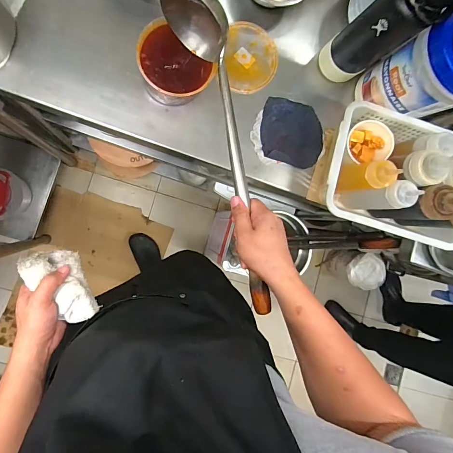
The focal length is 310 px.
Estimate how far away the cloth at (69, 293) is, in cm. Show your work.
Edges: (43, 250), (71, 323)
True size ≈ 11.8 cm
Apparent size = √((71 - 43)² + (323 - 250)²) = 78 px
Distance = focal length · true size / apparent size = 310 · 11.8 / 78 = 46.9 cm
